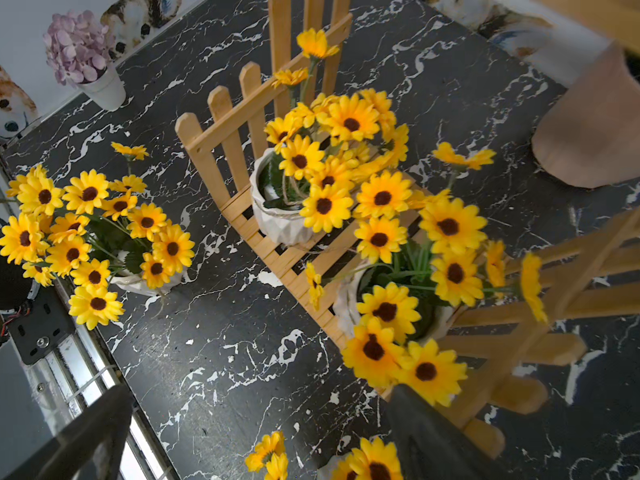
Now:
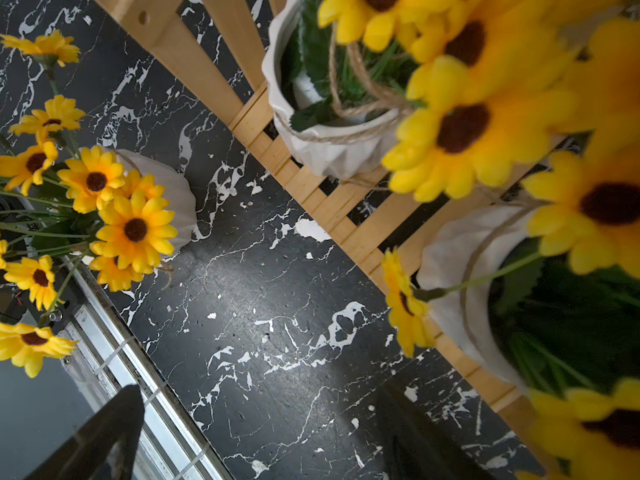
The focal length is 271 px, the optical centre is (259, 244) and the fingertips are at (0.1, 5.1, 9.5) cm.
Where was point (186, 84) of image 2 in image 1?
[205, 180]
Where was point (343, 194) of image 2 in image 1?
[289, 254]
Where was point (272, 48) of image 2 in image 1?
[255, 172]
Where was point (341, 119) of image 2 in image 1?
[288, 207]
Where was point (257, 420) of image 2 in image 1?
[218, 434]
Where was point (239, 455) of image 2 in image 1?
[199, 472]
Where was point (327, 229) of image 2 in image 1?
[278, 277]
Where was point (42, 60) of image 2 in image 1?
[128, 156]
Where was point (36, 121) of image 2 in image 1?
[116, 185]
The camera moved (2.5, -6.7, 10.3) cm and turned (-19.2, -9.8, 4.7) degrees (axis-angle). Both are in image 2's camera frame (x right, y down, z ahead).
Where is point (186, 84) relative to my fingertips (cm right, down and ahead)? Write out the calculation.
Match in image 1: (205, 180)
Lens distortion: small
With the camera's turn undone = (205, 180) rotated by (19.2, 9.8, -4.7) degrees = (238, 78)
Disparity in x = 238 - 186 = 52 px
Pixels from centre = 238 - 259 = -21 px
Depth = (focal length * move right - pixels from centre * move ahead) / disparity = (271 * 2.5 - (-21) * 10.3) / 52 = (677.5 - (-216.3)) / 52 = 893.8 / 52 = 17.2 cm
Right of the camera ≈ -4.6 cm
Down from the camera ≈ -9.5 cm
From the fingertips = (right, down, depth) - fingertips = (-4.6, -9.5, 17.2) - (0.1, 5.1, 9.5) = (-4.7, -14.6, 7.7) cm
Is that point where the fingertips would close? no
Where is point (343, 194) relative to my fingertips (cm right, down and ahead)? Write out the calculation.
Match in image 1: (289, 254)
Lens distortion: small, but non-square pixels can throw off triangulation
Depth by eye ≈ 20.9 cm
Right of the camera ≈ 6.5 cm
Down from the camera ≈ -3.5 cm
From the fingertips = (right, down, depth) - fingertips = (6.5, -3.5, 20.9) - (0.1, 5.1, 9.5) = (6.4, -8.6, 11.4) cm
Is that point where the fingertips would close? no
